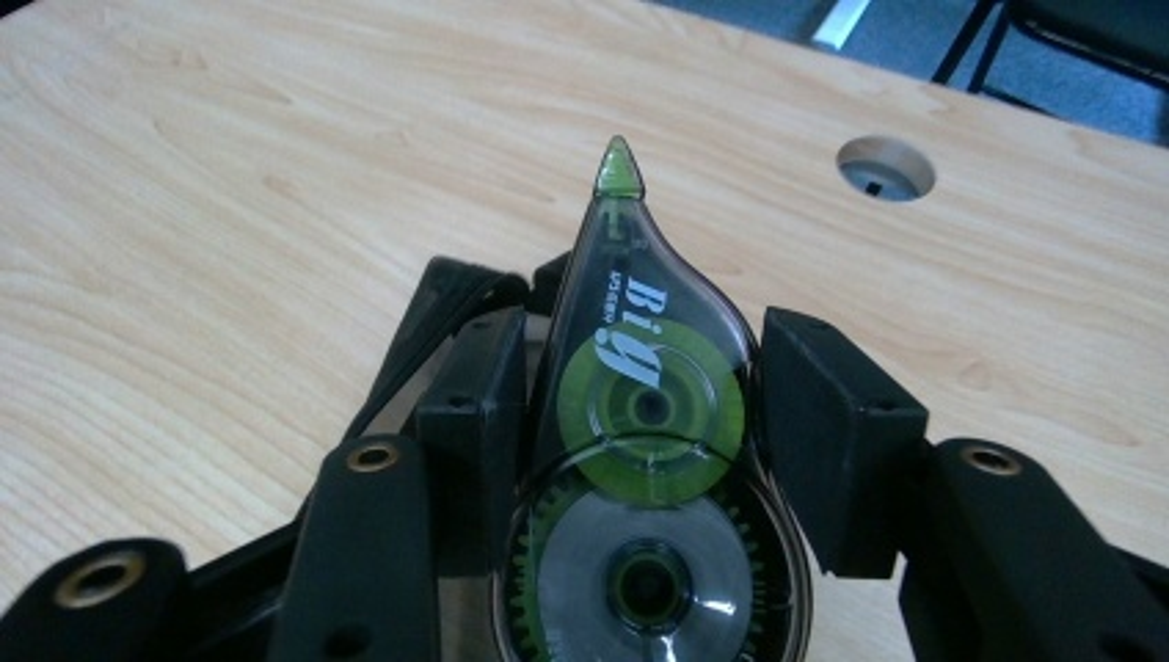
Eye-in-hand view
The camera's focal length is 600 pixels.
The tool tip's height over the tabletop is 12.0 cm.
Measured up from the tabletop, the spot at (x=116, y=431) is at 0.0 cm.
